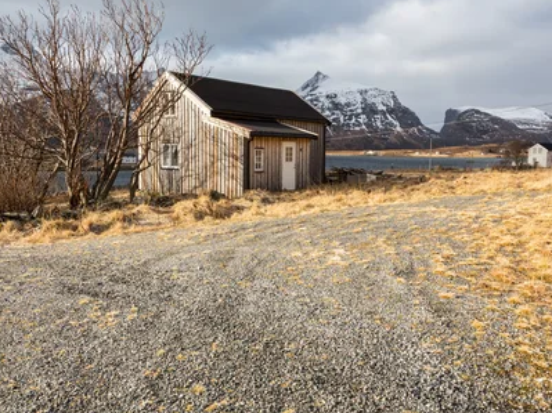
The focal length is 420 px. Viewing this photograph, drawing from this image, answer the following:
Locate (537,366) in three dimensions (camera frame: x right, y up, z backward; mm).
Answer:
(1909, -1167, -3095)

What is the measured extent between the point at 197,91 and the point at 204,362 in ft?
55.7

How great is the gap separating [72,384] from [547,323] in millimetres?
3904

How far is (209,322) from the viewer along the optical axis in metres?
4.01

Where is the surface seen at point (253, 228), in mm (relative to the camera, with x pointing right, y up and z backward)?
(-488, -479, -9327)

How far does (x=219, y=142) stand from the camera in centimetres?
1750

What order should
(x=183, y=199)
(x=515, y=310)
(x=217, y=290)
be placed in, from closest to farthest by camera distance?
(x=515, y=310) → (x=217, y=290) → (x=183, y=199)

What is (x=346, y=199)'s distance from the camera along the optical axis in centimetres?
1392

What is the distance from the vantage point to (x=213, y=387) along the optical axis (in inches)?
114

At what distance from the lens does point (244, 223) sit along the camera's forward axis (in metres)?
10.5

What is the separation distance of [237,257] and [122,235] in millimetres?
4249

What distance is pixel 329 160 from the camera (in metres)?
78.7

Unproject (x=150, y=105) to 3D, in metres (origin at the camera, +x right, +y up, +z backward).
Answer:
(-4.60, 3.71, -15.23)

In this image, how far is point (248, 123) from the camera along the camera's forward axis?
18.5 metres

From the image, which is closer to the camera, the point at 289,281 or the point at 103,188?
the point at 289,281

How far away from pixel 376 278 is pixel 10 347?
381cm

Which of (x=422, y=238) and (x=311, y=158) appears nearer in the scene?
(x=422, y=238)

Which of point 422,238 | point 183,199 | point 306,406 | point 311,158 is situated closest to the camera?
point 306,406

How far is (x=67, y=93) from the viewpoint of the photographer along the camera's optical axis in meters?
12.7

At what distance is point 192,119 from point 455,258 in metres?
14.6

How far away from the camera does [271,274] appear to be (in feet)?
18.2

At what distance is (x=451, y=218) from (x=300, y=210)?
480 cm
